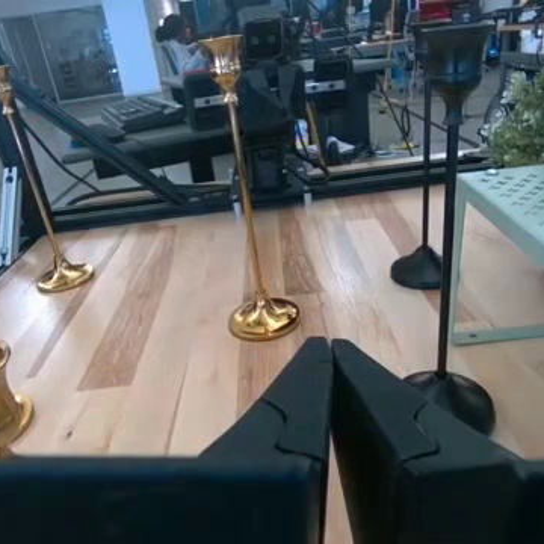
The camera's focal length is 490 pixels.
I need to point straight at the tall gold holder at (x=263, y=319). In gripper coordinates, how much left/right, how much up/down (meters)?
The gripper should go 0.028m left and 0.137m down.
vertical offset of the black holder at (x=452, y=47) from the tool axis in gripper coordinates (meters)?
You'd move 0.073m up.
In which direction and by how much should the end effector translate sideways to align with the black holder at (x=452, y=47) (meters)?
About 0.064m right.
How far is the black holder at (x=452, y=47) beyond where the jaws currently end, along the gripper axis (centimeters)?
Still 14.2cm.
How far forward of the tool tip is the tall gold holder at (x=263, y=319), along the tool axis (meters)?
Roughly 0.303m ahead of the tips.
